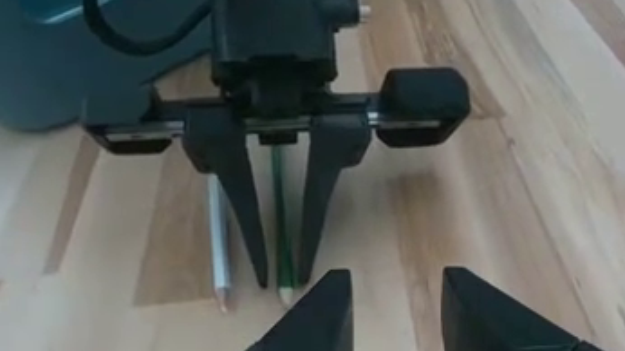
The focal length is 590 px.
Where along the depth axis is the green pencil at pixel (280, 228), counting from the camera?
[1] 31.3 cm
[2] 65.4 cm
1
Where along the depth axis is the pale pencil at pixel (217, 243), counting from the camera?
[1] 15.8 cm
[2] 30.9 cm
2
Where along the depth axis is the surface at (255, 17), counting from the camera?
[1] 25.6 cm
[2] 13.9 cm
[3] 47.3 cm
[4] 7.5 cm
1
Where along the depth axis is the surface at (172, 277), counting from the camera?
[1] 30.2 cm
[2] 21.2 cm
1
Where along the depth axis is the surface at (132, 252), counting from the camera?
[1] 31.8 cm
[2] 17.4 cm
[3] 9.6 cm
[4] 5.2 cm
1
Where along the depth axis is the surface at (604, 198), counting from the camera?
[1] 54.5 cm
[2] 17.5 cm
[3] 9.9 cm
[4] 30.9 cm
4
